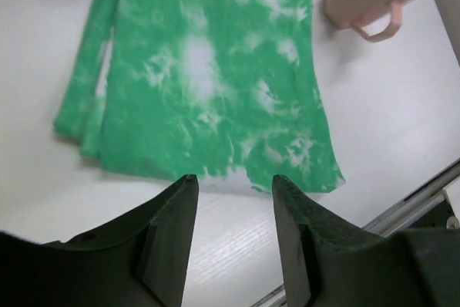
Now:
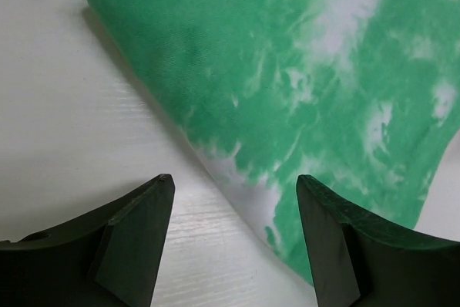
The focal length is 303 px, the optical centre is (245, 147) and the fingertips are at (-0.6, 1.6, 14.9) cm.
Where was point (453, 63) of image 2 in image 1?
[277, 29]
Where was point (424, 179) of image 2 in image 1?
[313, 95]
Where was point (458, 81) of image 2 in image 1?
[288, 33]
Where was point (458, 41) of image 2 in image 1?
[269, 17]
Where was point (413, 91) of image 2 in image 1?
[268, 62]
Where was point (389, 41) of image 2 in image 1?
[233, 55]
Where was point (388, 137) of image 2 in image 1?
[275, 94]
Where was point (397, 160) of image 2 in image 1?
[290, 100]
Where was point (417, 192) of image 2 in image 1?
[314, 105]
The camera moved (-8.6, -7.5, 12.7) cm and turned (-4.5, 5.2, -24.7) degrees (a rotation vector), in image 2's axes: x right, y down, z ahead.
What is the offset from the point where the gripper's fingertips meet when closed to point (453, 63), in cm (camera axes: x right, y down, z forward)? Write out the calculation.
Match in image 1: (277, 29)
Lens distortion: small
With the camera's turn undone = (277, 29) rotated by (4.5, -5.2, 24.7) degrees = (303, 22)
Shift in x = 303 - 453 = -150 px
Pixels from centre = 303 - 245 = 58 px
Depth = (focal length · move right - pixels from centre · move ahead) / shift = (303 · (-8.6) - 58 · 12.7) / (-150) = (-2605.8 - 736.6) / (-150) = -3342.4 / (-150) = 22.3 cm
Right of the camera ≈ 15.5 cm
Down from the camera ≈ -6.2 cm
From the fingertips = (right, down, depth) - fingertips = (15.5, -6.2, 22.3) - (-0.6, 1.6, 14.9) = (16.1, -7.8, 7.4) cm
Between the fingers? no
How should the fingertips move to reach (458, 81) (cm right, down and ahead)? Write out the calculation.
Match in image 1: (288, 33)
Lens distortion: small
With the camera's turn undone = (288, 33) rotated by (4.5, -5.2, 24.7) degrees = (311, 31)
Shift in x = 311 - 458 = -147 px
Pixels from centre = 311 - 245 = 66 px
Depth = (focal length · move right - pixels from centre · move ahead) / shift = (303 · (-8.6) - 66 · 12.7) / (-147) = (-2605.8 - 838.2) / (-147) = -3444 / (-147) = 23.4 cm
Right of the camera ≈ 16.7 cm
Down from the camera ≈ -5.2 cm
From the fingertips = (right, down, depth) - fingertips = (16.7, -5.2, 23.4) - (-0.6, 1.6, 14.9) = (17.3, -6.8, 8.5) cm
Between the fingers? no
